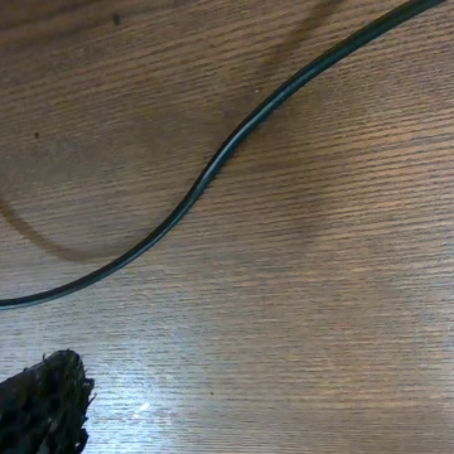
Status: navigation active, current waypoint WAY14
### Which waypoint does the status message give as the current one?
The current waypoint is WAY14.

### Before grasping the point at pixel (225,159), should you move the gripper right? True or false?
False

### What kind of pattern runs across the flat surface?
Fine, streaky wood grain

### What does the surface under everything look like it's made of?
Wood or wood-look laminate

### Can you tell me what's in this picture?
A thin black cable curves across a brown surface with a wood grain, and a dark, rough-textured object pokes in at the lower left corner.

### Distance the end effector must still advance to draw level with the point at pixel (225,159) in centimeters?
9.0 cm

